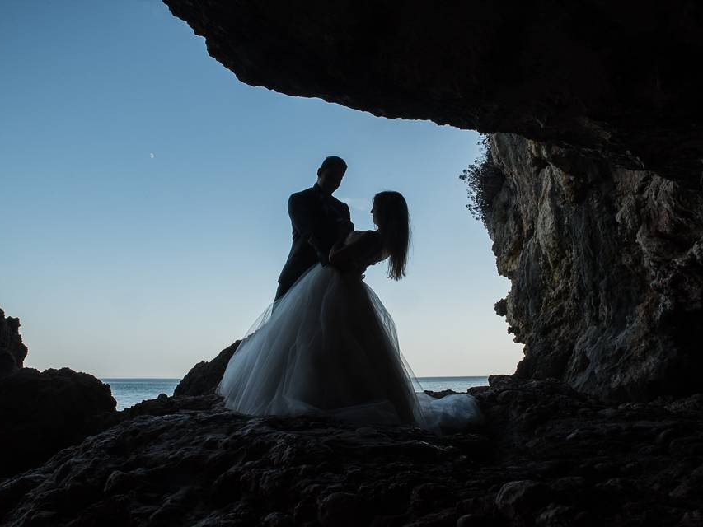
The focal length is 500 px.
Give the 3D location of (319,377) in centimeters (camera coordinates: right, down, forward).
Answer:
(-26, 93, 401)

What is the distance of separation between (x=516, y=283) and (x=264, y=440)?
954 centimetres

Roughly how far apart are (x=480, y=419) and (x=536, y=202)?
7212mm

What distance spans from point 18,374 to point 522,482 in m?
8.23

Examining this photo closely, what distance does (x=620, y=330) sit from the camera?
7187 millimetres

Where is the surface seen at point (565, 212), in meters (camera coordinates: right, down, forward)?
(3.60, -0.87, 8.46)

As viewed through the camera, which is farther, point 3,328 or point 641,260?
point 3,328

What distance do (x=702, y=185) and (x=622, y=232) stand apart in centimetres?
272

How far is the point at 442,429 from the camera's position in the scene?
13.7ft

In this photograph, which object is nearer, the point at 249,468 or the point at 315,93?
the point at 249,468

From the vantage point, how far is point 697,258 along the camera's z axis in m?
5.53

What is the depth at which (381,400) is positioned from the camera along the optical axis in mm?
4038

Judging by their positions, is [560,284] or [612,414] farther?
[560,284]

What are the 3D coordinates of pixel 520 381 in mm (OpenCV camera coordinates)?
(2086, 1464, 6201)

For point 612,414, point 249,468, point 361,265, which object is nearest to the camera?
point 249,468

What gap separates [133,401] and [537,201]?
131 feet

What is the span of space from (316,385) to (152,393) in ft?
179

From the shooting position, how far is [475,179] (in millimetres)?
13380

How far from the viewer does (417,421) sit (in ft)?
14.0

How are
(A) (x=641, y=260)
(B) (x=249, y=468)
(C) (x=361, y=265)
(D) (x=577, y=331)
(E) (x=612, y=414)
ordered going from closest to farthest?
(B) (x=249, y=468) → (E) (x=612, y=414) → (C) (x=361, y=265) → (A) (x=641, y=260) → (D) (x=577, y=331)

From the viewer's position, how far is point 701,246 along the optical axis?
5.46 meters

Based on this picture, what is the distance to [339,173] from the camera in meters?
5.59

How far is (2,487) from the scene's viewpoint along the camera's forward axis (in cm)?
305
